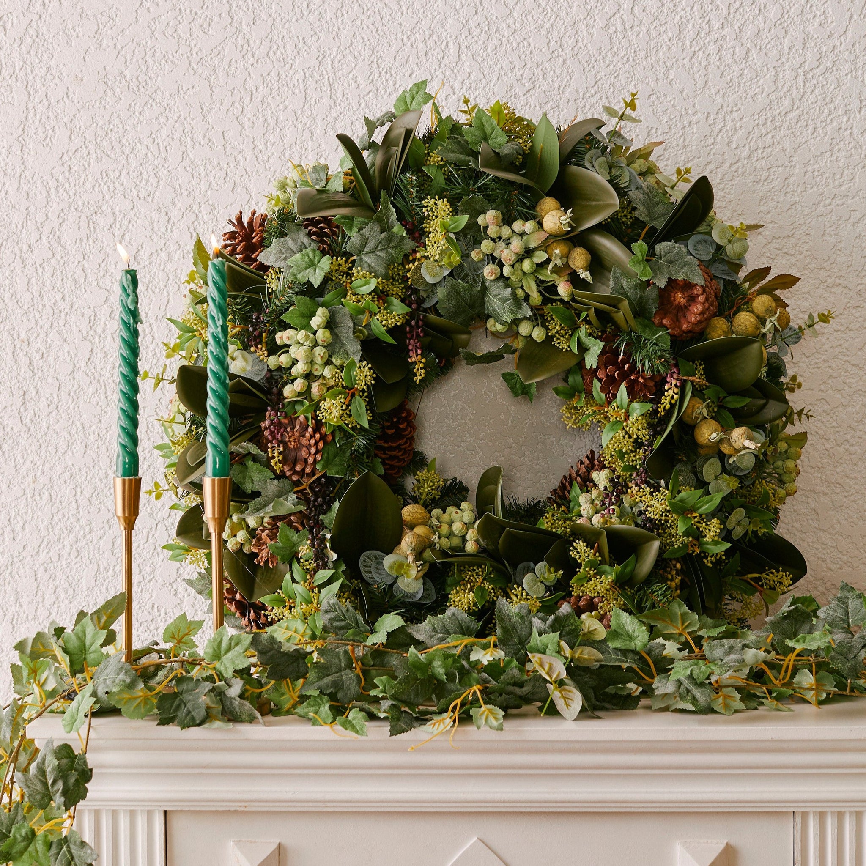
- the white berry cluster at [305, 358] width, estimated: 68 millimetres
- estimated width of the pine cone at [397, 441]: 41 millimetres
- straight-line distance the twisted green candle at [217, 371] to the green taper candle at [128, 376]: 92 millimetres
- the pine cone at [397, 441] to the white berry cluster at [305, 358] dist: 129 millimetres
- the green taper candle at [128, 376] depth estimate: 920 millimetres
